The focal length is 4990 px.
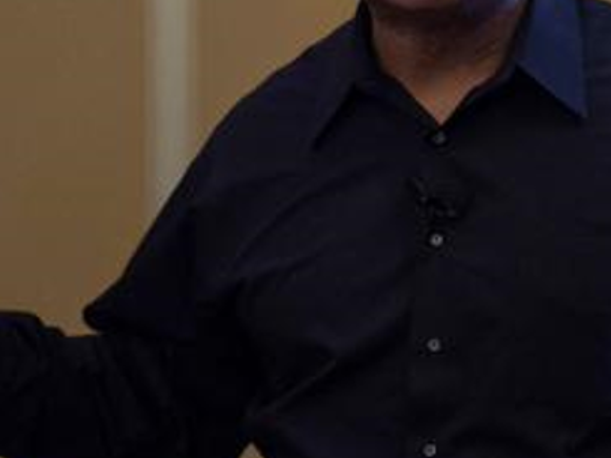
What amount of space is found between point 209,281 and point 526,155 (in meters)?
0.40

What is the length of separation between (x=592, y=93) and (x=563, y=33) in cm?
9

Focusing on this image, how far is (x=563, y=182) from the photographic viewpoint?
5057 millimetres

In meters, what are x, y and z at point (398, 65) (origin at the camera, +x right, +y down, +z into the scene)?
(0.10, -0.17, 5.28)

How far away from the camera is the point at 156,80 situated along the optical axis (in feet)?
39.9

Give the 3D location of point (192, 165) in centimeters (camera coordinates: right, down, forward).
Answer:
(-12, -7, 550)

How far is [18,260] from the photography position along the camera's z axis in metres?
12.2

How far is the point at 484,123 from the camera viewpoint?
16.9 ft

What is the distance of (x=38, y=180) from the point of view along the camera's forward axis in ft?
40.0

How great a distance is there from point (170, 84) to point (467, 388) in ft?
23.8

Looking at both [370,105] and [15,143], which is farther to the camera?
[15,143]

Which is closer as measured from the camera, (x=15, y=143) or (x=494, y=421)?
(x=494, y=421)

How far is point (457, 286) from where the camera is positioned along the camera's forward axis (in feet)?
16.4

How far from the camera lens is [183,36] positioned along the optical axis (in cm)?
1215

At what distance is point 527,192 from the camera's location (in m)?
5.05

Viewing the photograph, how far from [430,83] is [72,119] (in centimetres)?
697

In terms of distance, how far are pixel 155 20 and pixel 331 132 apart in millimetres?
6909

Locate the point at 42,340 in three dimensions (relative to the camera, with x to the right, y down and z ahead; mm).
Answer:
(-283, 120, 5401)

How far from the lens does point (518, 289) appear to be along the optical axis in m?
4.97

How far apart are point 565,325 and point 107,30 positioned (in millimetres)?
7291

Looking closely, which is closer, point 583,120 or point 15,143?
point 583,120
